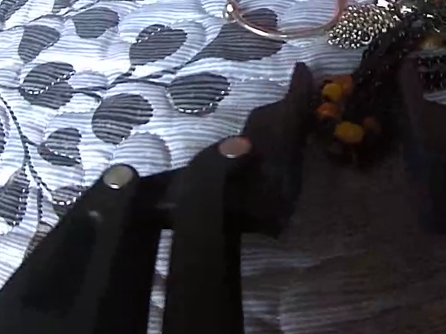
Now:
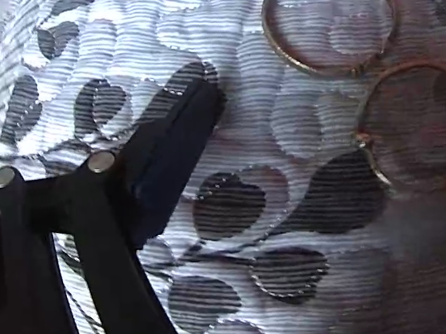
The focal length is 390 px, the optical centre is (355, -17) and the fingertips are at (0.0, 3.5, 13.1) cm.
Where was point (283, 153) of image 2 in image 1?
[206, 11]
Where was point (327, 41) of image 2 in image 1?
out of view
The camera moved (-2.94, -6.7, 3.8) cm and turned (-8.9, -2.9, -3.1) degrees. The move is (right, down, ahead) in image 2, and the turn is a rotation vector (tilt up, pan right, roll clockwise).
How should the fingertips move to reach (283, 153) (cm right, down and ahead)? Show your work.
Match in image 1: (206, 11)
Lens distortion: significant, but it mostly cancels in the depth
Corrected for the turn = (206, 11) rotated by (8.9, 2.9, 3.1) degrees = (228, -57)
Parallax in y = -57 - 153 = -210 px
Pixels from centre = -57 - (-17) = -40 px
Depth = (focal length * move down - pixels from centre * move ahead) / parallax = (390 * (-6.7) - (-40) * 3.8) / (-210) = (-2613 - (-152)) / (-210) = -2461 / (-210) = 11.7 cm
Right of the camera ~ -2.3 cm
Down from the camera ~ 5.6 cm
Offset = (right, down, depth) - fingertips = (-2.3, 5.6, 11.7) - (0.0, 3.5, 13.1) = (-2.3, 2.1, -1.4) cm
Is that point where the fingertips would close? maybe
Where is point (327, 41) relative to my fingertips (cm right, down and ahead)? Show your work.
Match in image 1: out of view, so can't triangulate
Depth by eye ~ 13.6 cm
Right of the camera = (x - centre x) * depth / focal length = (327 - 355) * 13.6 / 390 = -1.0 cm
Down from the camera = (y - centre y) * depth / focal length = (41 - (-17)) * 13.6 / 390 = 2.0 cm
Offset = (right, down, depth) - fingertips = (-1.0, 2.0, 13.6) - (0.0, 3.5, 13.1) = (-1.0, -1.5, 0.5) cm
Is that point where the fingertips would close? maybe
